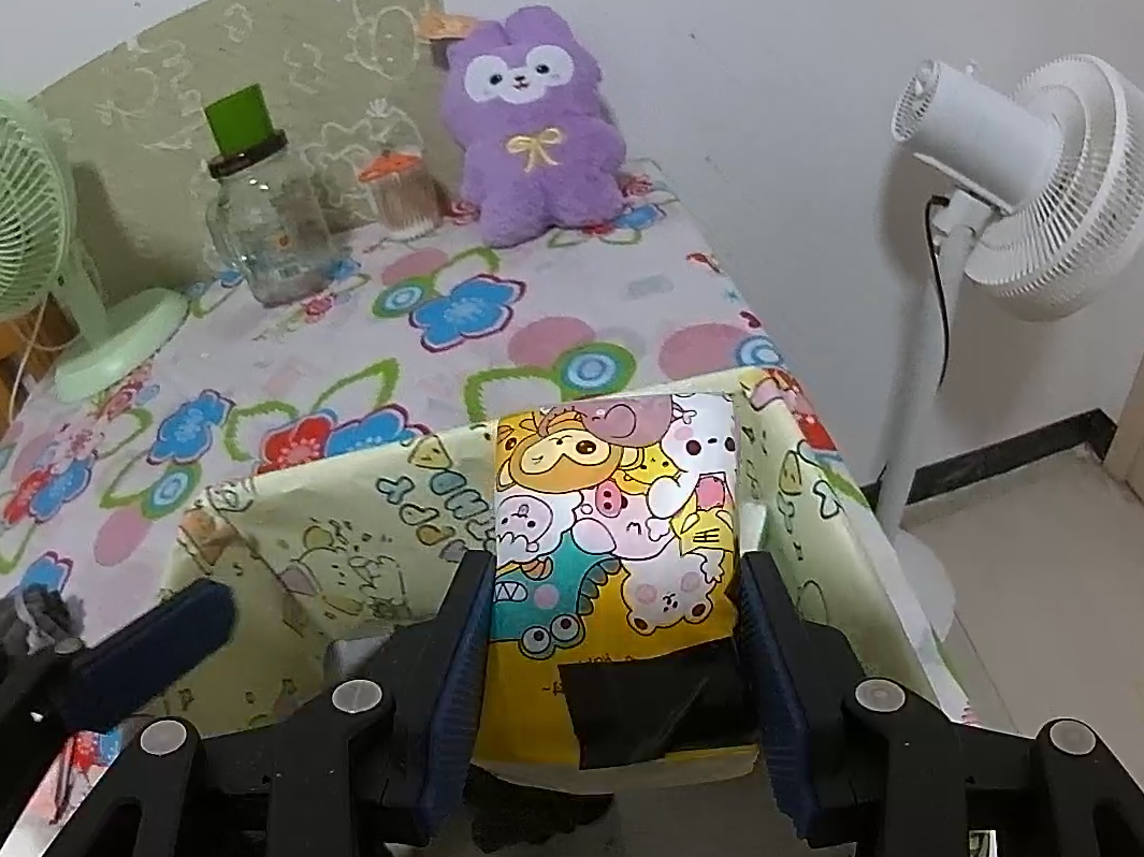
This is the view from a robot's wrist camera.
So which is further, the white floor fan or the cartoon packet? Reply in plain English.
Looks like the white floor fan.
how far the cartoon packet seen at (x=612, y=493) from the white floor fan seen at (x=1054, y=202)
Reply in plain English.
approx 57.1 centimeters
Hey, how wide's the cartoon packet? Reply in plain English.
I'd estimate 4.0 centimeters.
